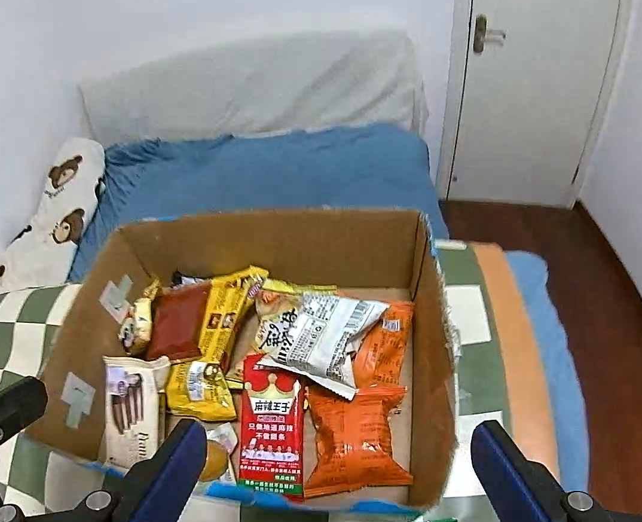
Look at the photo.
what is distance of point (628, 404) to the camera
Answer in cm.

90.7 cm.

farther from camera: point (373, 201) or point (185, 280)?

Point (373, 201).

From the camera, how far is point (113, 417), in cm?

30.7 cm.

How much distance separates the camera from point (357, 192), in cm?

114.5 cm.

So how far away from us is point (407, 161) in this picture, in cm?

124.6 cm.

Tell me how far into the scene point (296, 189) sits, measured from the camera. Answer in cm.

119.6 cm.

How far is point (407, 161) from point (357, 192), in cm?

25.2 cm.

